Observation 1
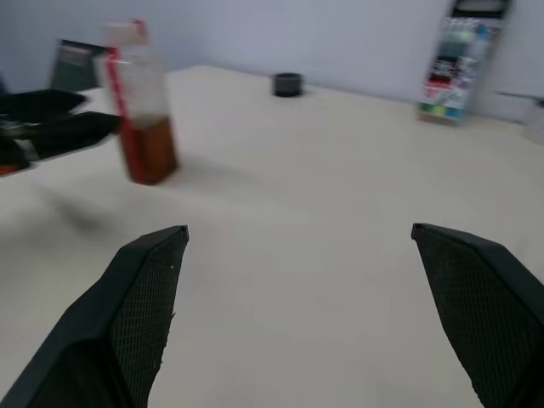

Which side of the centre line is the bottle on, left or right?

left

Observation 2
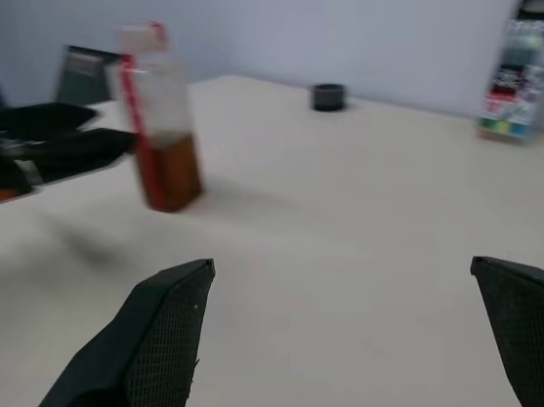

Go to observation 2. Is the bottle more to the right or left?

left

